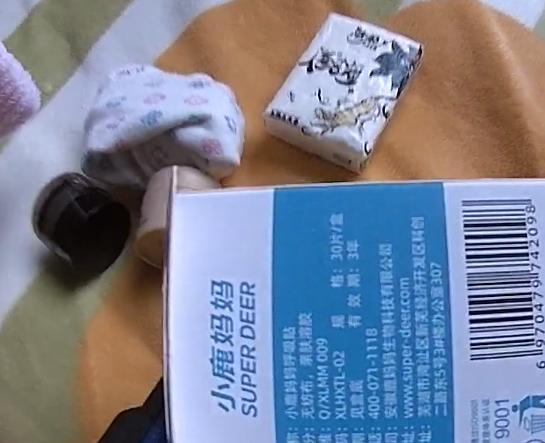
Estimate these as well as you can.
The depth at point (x=517, y=155) is 203 millimetres.
The distance from point (x=127, y=373) to the blue-and-white box at (x=373, y=342) is 133 millimetres.
Measured in 3D, the distance from point (x=517, y=155) to point (x=22, y=229) is 242 millimetres.
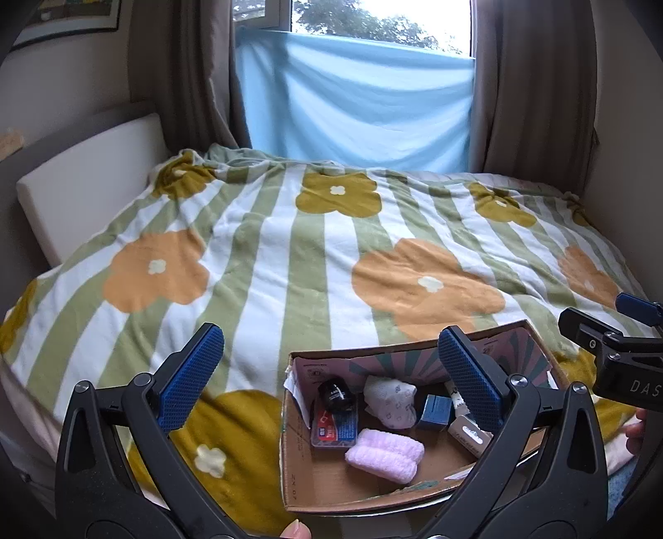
The depth at point (x=461, y=361) is 90 millimetres.
The distance from point (x=506, y=76) to point (x=189, y=378) is 898 millimetres.
Measured in 3D, the distance from point (x=199, y=437) to point (x=461, y=361) is 317 millimetres.
